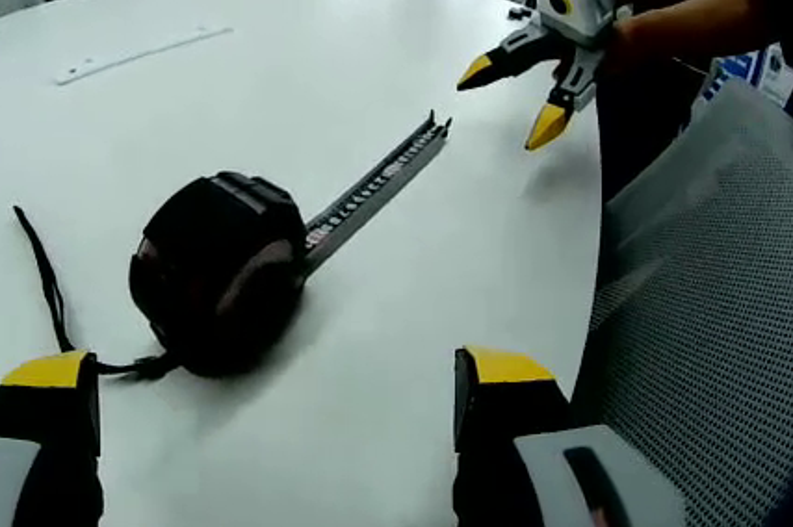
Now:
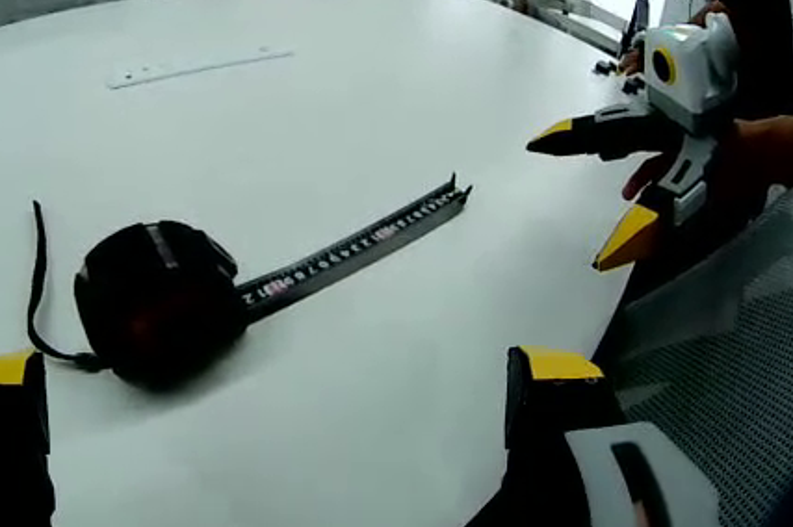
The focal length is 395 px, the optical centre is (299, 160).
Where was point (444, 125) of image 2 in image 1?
[398, 74]
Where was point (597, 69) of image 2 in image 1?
[510, 16]
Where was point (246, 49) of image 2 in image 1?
[182, 30]
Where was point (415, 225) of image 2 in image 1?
[414, 159]
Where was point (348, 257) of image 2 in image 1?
[369, 195]
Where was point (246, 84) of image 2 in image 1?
[196, 61]
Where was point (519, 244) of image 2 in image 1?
[503, 163]
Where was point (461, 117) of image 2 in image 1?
[410, 66]
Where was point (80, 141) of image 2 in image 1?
[42, 141]
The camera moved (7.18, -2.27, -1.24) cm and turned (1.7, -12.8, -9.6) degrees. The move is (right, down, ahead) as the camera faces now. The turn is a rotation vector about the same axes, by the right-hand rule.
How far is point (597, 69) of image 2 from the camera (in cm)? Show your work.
Same point in image 1: (510, 16)
Lens distortion: too large to triangulate
Depth ≈ 90.7 cm
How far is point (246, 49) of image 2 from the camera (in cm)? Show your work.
Same point in image 1: (182, 30)
Lens distortion: too large to triangulate
Depth ≈ 63.2 cm
